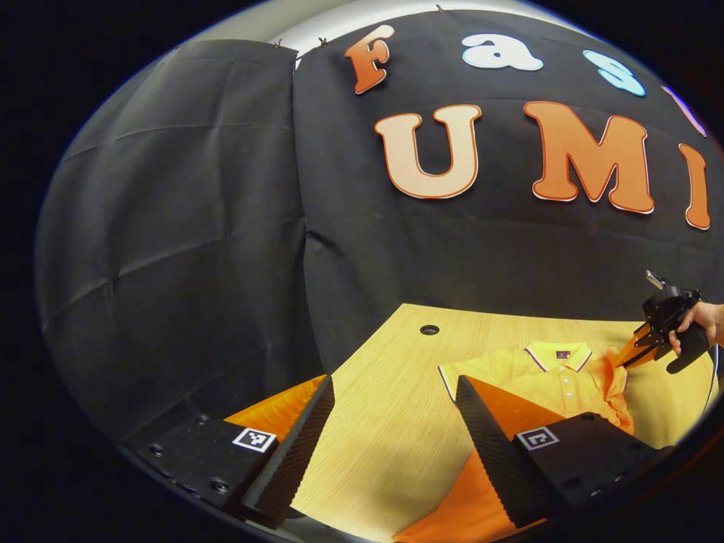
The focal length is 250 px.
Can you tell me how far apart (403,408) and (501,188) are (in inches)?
25.13

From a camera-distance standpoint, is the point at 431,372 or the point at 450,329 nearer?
the point at 431,372

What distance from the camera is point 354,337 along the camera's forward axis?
2.926ft

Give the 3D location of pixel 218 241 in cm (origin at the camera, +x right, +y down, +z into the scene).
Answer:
(-40.5, -9.5, 58.7)

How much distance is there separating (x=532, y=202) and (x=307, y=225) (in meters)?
0.72

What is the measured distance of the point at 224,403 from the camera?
0.57 m

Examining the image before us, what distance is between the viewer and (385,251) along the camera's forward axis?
792 mm

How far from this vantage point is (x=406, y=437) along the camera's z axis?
0.31m

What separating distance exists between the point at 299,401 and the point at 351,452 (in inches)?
12.19

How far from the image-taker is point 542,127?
382 mm

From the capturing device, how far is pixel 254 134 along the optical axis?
60.4 cm

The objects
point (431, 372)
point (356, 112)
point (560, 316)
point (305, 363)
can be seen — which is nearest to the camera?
point (431, 372)

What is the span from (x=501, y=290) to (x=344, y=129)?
782 millimetres

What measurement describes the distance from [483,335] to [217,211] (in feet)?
2.73

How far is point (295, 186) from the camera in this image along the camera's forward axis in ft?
2.58

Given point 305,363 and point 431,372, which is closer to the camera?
point 431,372

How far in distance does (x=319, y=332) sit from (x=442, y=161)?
81.0cm

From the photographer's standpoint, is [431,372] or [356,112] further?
[356,112]

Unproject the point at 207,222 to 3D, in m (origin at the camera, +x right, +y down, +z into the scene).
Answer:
(-0.429, -0.152, 0.550)

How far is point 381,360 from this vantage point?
545 millimetres

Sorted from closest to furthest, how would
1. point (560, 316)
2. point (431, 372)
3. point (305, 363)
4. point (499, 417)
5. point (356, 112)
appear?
point (499, 417) < point (431, 372) < point (560, 316) < point (356, 112) < point (305, 363)

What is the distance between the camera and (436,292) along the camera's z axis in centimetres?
75.1

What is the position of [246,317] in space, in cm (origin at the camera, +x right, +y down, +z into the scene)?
(-35.9, 15.6, 67.6)
